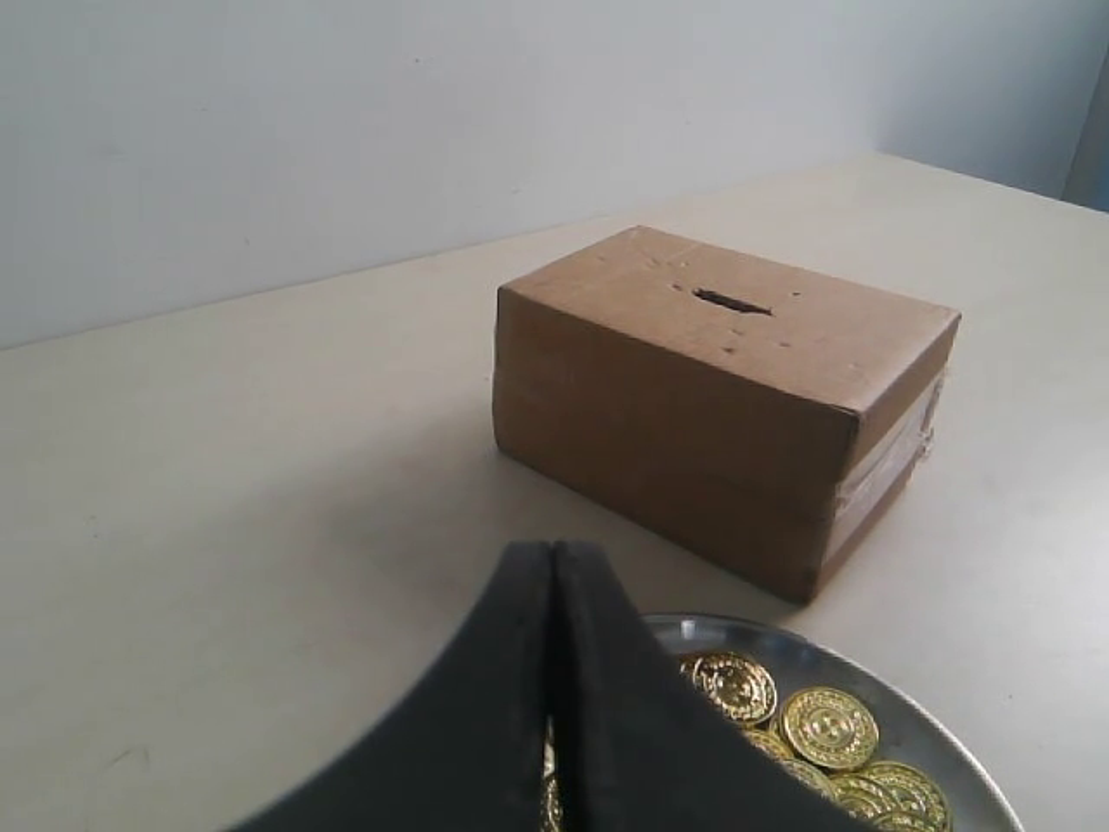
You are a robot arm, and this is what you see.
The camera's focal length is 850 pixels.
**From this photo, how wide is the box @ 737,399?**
about 22.7 cm

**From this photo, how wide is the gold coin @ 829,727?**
about 3.6 cm

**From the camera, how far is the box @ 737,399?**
about 37.1 cm

